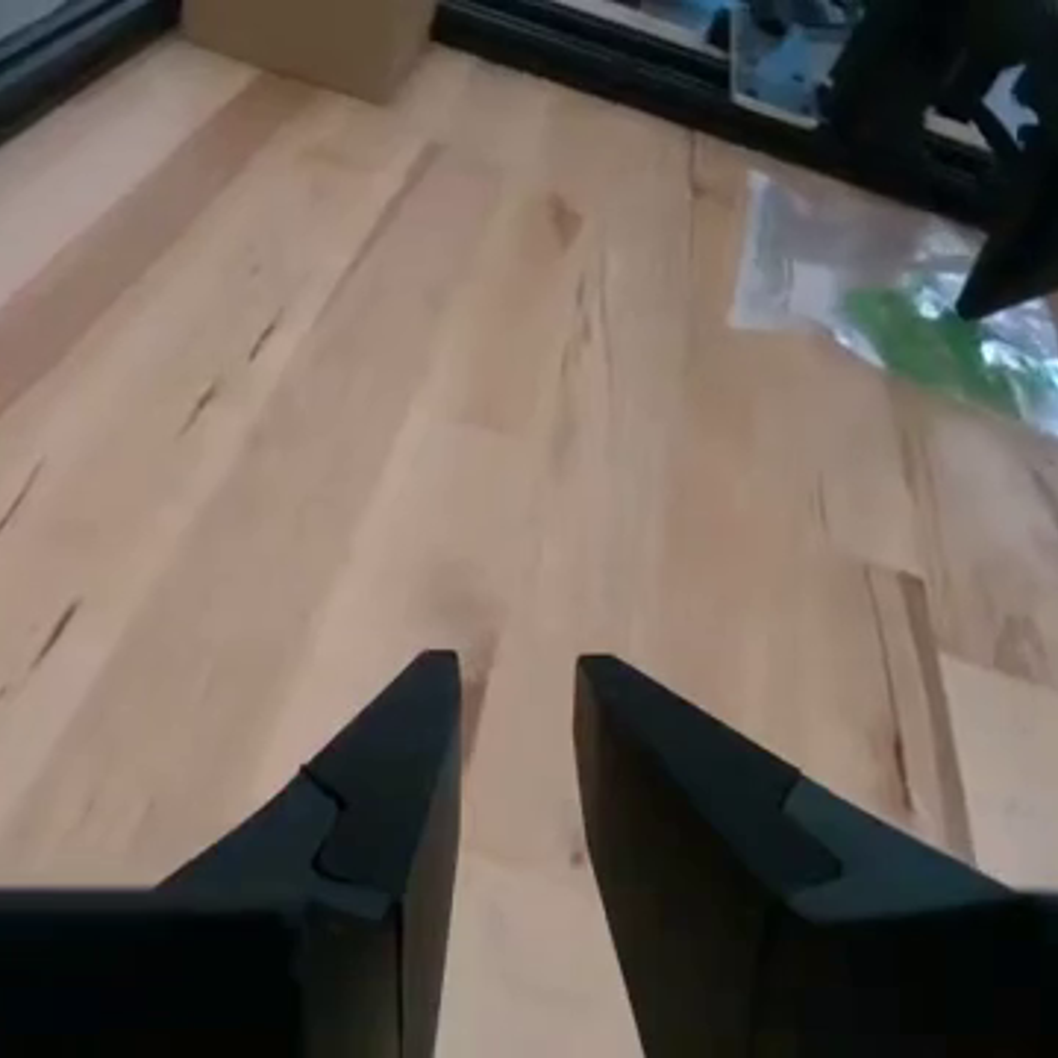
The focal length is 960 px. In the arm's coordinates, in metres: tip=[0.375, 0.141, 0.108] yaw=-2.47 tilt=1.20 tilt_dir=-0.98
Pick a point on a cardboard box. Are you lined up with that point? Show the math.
Cardboard box: pixel (348, 45)
Going straight down, the gripper lands at: (370, 1047)
Error right in the picture ≈ -0.045 m
Error up in the picture ≈ 0.419 m
Picture right, in the arm's axes = (cos(yaw), sin(yaw)) = (cos(-2.47), sin(-2.47)) = (-0.783, -0.622)
Picture up, in the arm's axes = (-sin(yaw), cos(yaw)) = (0.622, -0.783)
Move = error right × picture right + error up × picture up = -0.045 × (-0.783, -0.622) + 0.419 × (0.622, -0.783) = (0.296, -0.300) m
New position = tip + move = (0.375, 0.141) + (0.296, -0.300) = (0.671, -0.159) m
Distance to move = √(0.296² + (-0.300)²) = 0.421 m
Lined up (within 0.02 m)? 0.421 ≥ 0.02, so no
